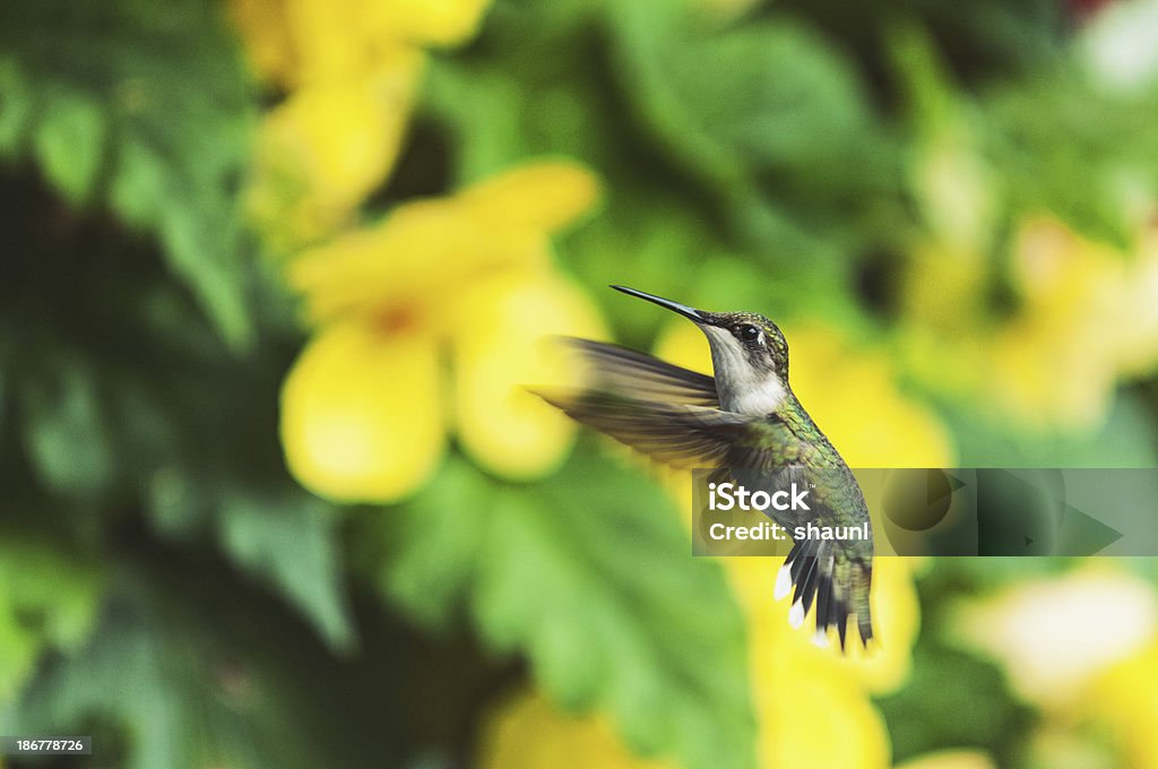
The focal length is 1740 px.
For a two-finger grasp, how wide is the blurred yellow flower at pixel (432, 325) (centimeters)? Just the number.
7.4
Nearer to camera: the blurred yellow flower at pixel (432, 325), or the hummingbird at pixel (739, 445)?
hummingbird
